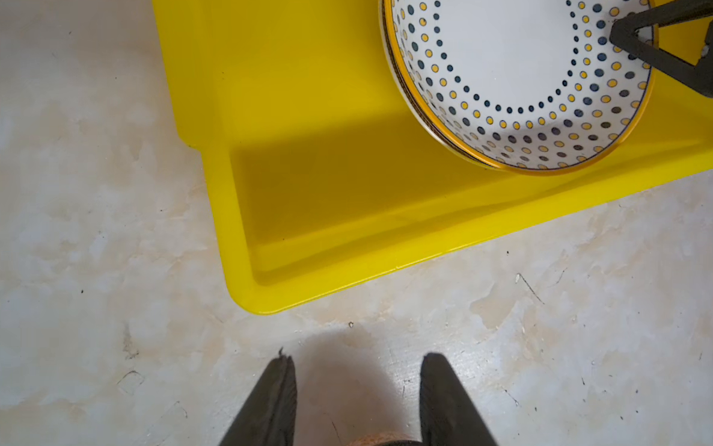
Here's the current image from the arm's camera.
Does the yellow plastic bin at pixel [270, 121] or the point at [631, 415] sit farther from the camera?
the point at [631, 415]
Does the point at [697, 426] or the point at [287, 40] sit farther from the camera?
the point at [697, 426]
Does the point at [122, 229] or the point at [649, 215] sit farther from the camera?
the point at [649, 215]
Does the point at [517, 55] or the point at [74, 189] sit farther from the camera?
the point at [517, 55]
